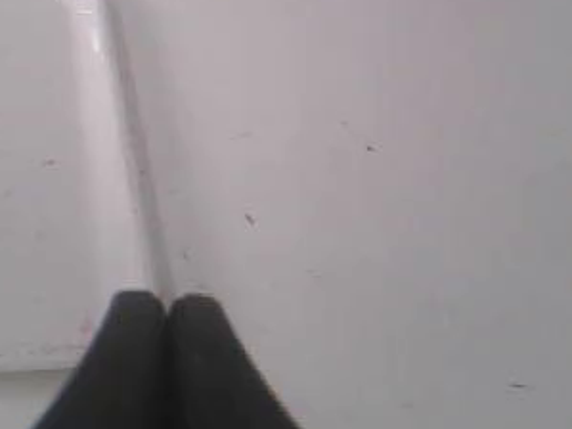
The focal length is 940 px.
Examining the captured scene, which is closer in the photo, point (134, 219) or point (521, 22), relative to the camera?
point (134, 219)

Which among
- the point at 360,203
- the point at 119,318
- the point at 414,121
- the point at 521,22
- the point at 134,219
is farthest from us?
the point at 521,22

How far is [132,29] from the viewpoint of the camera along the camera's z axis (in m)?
0.468

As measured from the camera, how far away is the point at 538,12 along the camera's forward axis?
21.91 inches

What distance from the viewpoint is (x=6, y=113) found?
0.396 m

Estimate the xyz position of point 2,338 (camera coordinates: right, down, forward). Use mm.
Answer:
(-94, 41, 311)

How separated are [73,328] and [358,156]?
0.159 m

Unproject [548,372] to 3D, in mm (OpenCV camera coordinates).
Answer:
(89, 53, 350)

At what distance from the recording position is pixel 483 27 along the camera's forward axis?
0.531 m

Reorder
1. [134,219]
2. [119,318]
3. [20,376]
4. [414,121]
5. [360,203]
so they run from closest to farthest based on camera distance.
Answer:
[119,318], [20,376], [134,219], [360,203], [414,121]

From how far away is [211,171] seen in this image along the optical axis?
15.56 inches

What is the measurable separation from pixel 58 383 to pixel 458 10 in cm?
33.8

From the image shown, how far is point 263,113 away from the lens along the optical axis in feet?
1.421

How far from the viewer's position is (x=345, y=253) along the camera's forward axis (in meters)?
0.374

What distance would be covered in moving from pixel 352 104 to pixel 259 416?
0.370m

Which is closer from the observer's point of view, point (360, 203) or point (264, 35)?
point (360, 203)

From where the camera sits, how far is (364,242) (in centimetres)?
38.2

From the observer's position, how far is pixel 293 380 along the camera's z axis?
324 mm

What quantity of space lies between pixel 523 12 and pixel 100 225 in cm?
30.8

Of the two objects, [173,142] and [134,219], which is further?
[173,142]

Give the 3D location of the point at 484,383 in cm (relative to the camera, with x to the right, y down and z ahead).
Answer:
(6.6, 5.6, 34.1)

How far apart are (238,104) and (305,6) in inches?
4.22

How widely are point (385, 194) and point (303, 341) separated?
0.094 metres
